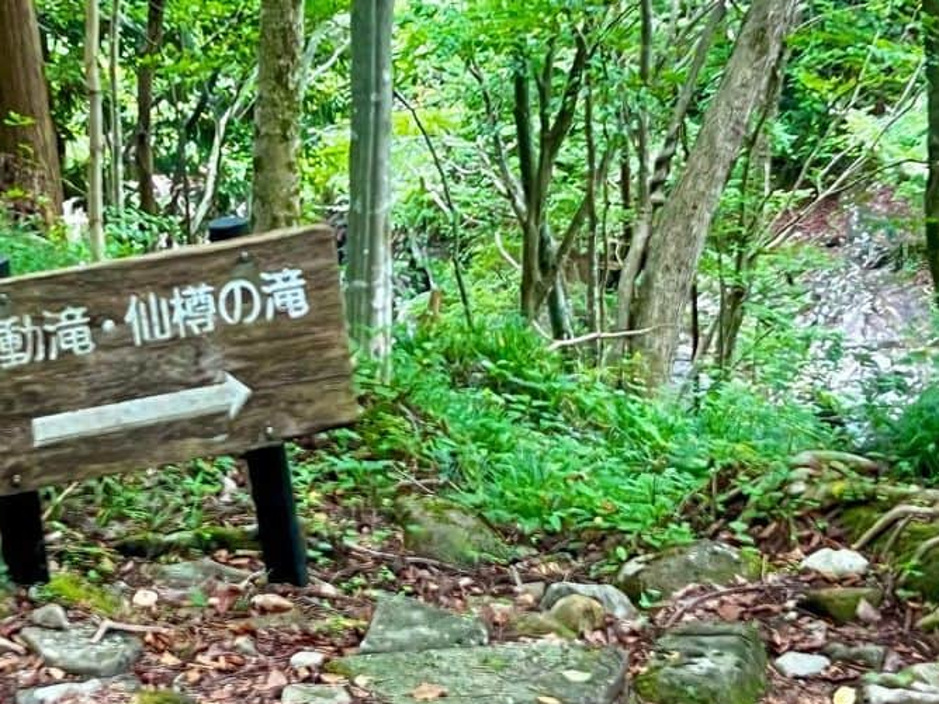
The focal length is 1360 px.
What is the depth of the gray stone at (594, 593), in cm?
512.1
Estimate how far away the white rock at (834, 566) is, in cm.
519.5
